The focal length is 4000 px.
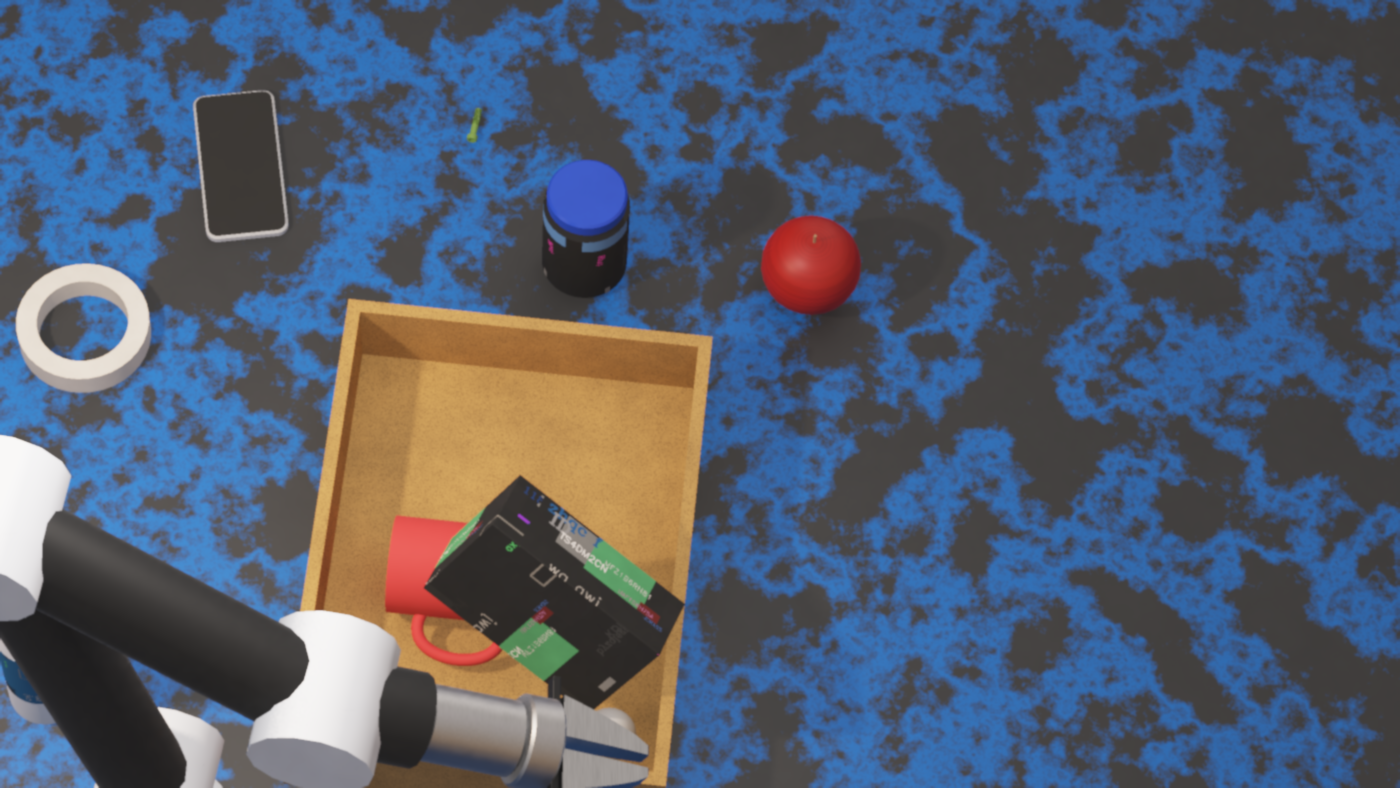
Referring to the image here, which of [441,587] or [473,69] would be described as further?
[473,69]

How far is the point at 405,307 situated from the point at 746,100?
0.39 m

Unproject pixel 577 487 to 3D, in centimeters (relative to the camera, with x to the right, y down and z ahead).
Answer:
(-10.1, 7.7, 329.1)

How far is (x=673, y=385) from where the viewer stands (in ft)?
10.95

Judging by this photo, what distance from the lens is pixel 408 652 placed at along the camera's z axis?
3214 mm

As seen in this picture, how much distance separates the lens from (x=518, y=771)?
2.78m

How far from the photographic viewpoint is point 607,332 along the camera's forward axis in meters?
3.28

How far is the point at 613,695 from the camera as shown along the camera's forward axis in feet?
10.51

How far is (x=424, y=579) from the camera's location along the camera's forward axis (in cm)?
316.8

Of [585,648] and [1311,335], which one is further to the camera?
[1311,335]

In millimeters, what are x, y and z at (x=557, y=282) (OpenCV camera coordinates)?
(-120, -94, 3366)

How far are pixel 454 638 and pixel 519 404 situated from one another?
0.22 meters

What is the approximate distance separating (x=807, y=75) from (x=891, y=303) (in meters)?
0.24

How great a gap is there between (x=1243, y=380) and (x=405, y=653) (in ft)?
2.44

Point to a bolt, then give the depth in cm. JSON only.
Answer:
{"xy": [474, 126], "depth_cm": 344.6}

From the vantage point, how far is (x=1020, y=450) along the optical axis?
3330mm

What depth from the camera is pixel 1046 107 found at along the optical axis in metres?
3.49

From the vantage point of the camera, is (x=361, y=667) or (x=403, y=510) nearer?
(x=361, y=667)
